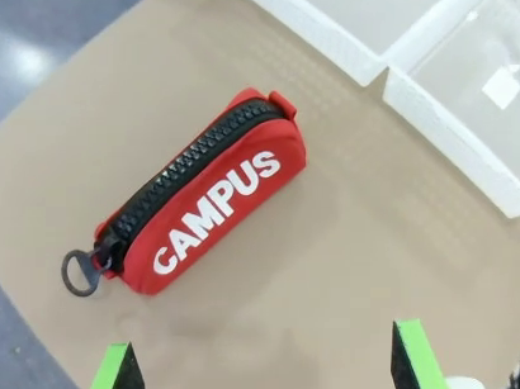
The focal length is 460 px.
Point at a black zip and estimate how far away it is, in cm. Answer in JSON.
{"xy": [251, 112], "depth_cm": 37.1}
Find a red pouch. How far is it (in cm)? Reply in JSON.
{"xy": [249, 152], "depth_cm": 38.5}
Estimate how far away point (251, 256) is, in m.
0.442
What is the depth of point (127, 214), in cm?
35.9
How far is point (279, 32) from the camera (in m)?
0.501
